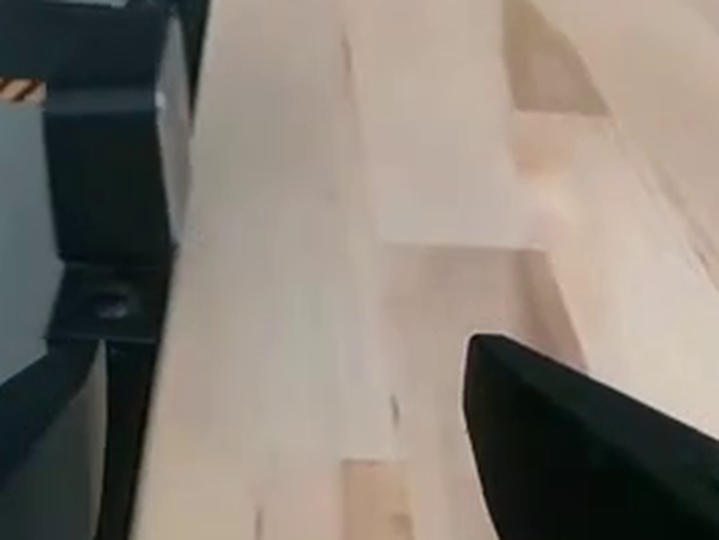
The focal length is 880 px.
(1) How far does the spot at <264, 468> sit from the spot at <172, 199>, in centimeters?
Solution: 6.3 cm
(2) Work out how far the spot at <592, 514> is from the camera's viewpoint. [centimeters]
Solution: 8.3 cm
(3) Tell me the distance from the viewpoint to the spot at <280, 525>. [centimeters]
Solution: 16.4 cm
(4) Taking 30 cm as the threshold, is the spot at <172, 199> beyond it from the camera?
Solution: no
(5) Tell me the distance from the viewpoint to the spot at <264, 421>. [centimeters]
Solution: 18.1 cm
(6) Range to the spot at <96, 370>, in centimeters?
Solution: 9.1 cm
